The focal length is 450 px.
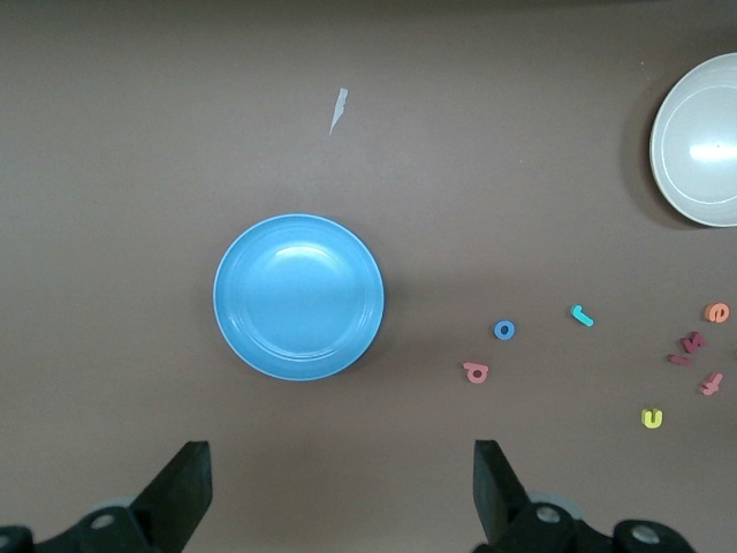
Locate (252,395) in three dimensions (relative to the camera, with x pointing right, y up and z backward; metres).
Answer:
(-0.149, -0.143, -0.557)

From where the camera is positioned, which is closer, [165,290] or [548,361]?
[165,290]

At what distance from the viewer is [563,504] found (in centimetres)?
59.9

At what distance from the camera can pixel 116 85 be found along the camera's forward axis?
500mm

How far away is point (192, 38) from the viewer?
0.497m

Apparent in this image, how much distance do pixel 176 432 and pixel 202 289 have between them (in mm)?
186

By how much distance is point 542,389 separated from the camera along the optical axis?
0.575 metres

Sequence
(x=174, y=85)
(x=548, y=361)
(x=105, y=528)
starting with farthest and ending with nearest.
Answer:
1. (x=548, y=361)
2. (x=174, y=85)
3. (x=105, y=528)

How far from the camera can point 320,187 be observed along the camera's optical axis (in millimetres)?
527

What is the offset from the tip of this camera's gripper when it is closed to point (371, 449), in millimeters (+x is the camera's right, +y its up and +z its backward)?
(9, -155, -410)

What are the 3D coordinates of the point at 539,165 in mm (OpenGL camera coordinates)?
(202, 140, -535)

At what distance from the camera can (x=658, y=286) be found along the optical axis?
56.4cm

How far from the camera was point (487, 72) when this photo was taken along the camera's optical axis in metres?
0.518

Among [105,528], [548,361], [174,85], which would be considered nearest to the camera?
[105,528]

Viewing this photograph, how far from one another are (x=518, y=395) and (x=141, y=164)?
1.775 ft

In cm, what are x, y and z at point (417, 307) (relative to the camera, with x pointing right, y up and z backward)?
(5.6, -3.1, -55.2)

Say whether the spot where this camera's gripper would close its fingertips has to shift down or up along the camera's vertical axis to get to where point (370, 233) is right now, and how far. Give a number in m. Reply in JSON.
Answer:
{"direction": "up", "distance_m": 0.120}

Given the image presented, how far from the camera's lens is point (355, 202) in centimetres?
53.1

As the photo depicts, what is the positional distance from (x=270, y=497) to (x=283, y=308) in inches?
9.94

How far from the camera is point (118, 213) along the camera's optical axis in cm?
51.9

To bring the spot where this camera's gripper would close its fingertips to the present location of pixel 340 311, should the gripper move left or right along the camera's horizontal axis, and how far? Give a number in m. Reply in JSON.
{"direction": "left", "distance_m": 0.028}

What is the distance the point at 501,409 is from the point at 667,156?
0.371 meters

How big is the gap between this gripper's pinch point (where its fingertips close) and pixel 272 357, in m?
0.393

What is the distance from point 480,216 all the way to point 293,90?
264mm

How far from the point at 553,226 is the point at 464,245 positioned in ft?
0.369

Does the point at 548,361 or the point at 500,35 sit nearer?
the point at 500,35

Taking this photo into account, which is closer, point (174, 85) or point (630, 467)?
point (174, 85)
